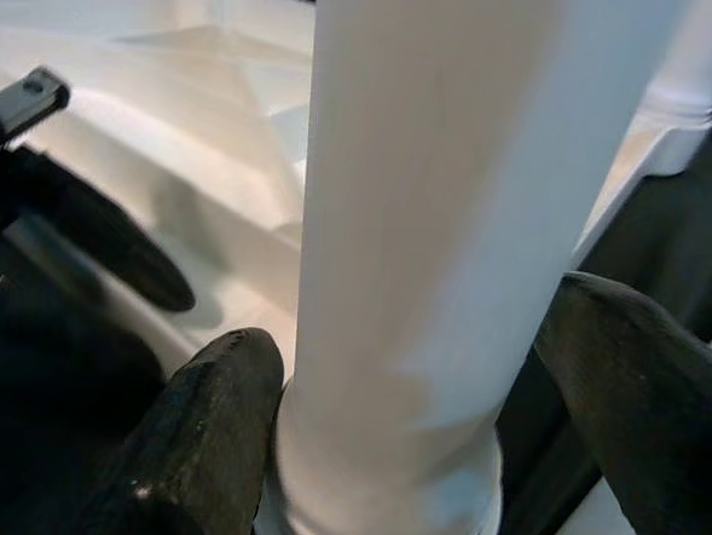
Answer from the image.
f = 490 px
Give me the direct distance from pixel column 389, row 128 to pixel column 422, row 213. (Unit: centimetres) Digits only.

1.0

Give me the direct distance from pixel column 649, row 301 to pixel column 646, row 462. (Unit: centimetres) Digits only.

2.4

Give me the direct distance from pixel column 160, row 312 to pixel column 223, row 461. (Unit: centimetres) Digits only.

10.4

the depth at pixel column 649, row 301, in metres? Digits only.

0.076

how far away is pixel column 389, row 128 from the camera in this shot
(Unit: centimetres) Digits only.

5.3

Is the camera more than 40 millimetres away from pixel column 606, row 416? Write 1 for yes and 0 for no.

1

